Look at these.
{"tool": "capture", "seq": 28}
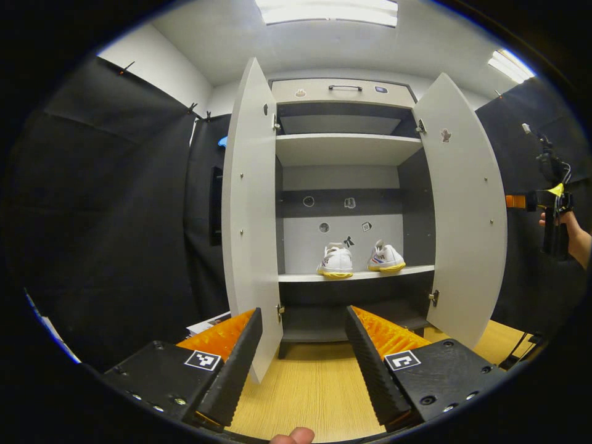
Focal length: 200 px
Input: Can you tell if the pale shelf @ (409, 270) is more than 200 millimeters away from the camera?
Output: yes
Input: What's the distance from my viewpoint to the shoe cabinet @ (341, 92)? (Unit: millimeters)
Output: 517 millimeters
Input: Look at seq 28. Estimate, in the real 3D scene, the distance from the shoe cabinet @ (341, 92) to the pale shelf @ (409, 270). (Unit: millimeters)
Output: 666 millimeters
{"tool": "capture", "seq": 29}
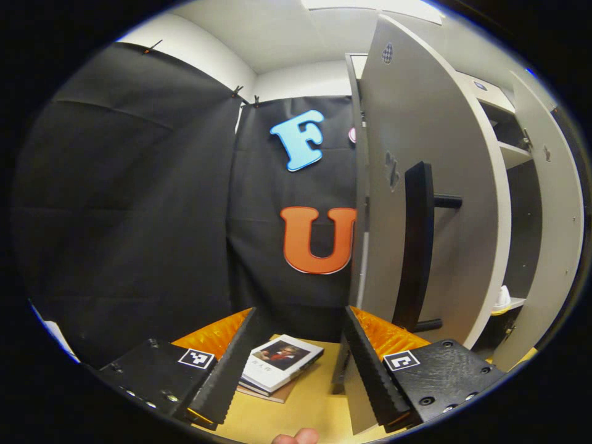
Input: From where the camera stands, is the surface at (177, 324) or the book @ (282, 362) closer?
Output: the book @ (282, 362)
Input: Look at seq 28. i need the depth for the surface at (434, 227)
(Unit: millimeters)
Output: 471 millimeters
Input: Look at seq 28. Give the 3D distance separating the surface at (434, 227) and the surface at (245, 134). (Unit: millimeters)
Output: 551 millimeters
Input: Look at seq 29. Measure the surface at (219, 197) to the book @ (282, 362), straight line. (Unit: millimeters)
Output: 755 millimeters
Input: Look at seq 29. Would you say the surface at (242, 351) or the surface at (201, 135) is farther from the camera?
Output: the surface at (201, 135)
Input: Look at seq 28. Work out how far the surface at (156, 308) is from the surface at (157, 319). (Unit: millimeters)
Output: 65 millimeters
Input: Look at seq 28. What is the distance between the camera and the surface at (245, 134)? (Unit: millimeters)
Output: 310 millimeters
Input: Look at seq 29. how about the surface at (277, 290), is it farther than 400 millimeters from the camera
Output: yes
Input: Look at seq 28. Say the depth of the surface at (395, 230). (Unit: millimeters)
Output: 726 millimeters
